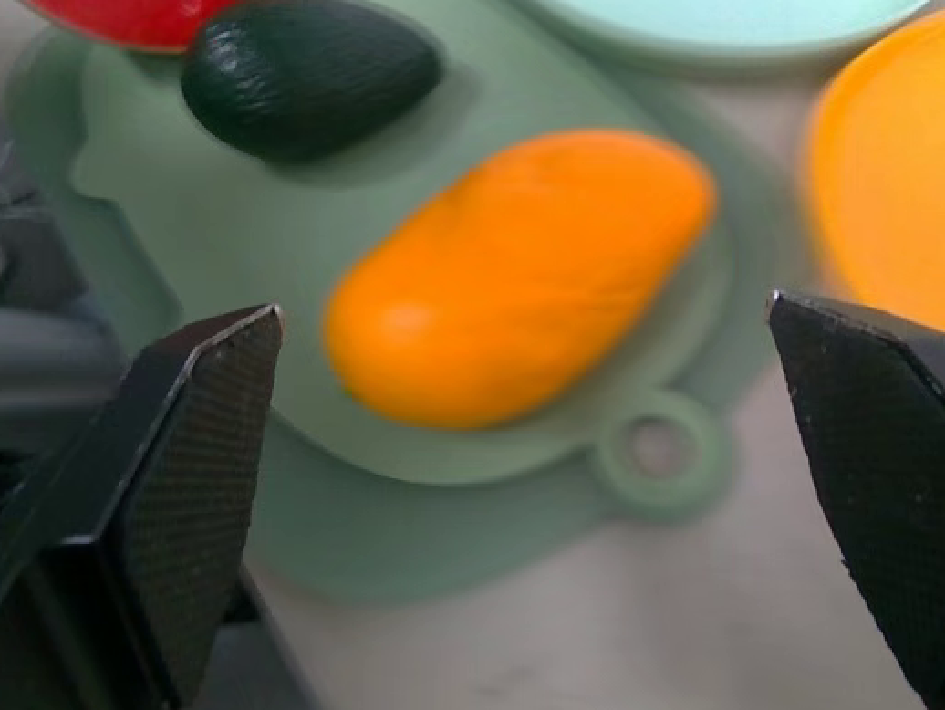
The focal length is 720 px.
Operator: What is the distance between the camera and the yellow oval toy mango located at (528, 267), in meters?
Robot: About 0.173 meters.
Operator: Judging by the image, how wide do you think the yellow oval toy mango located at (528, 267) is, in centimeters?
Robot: About 5.9 centimeters.
